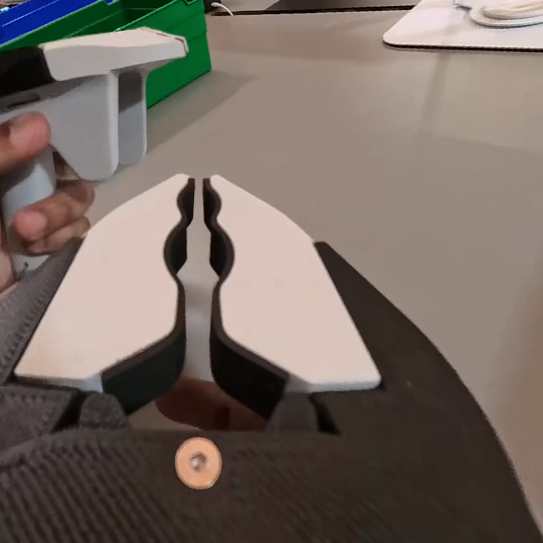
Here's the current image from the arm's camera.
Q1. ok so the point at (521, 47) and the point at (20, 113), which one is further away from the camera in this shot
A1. The point at (521, 47)

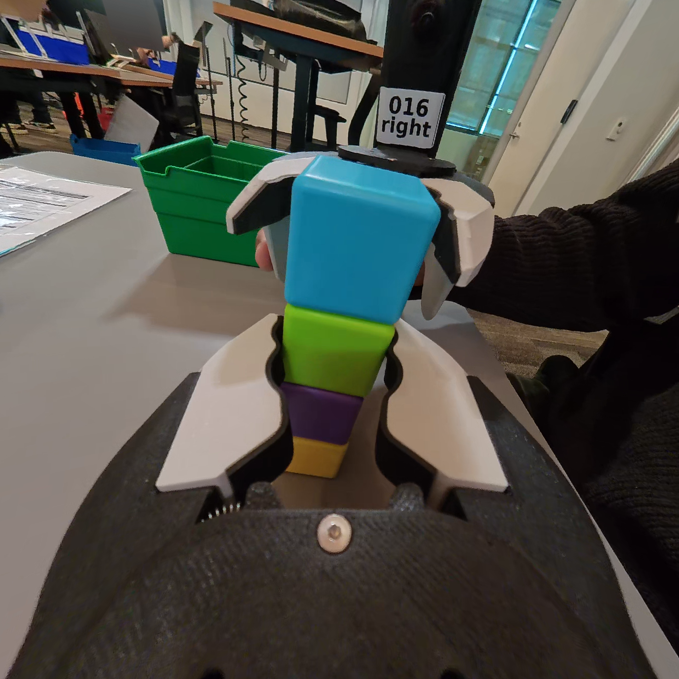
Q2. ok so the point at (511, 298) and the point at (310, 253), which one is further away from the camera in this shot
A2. The point at (511, 298)

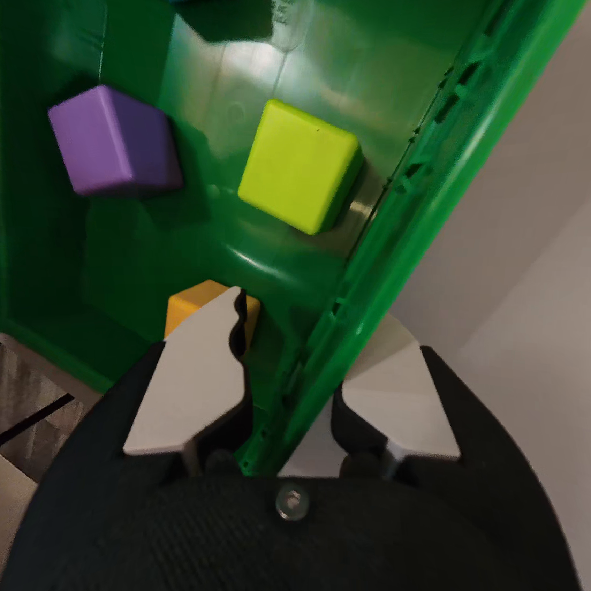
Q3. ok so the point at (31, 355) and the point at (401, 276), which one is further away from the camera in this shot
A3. The point at (31, 355)

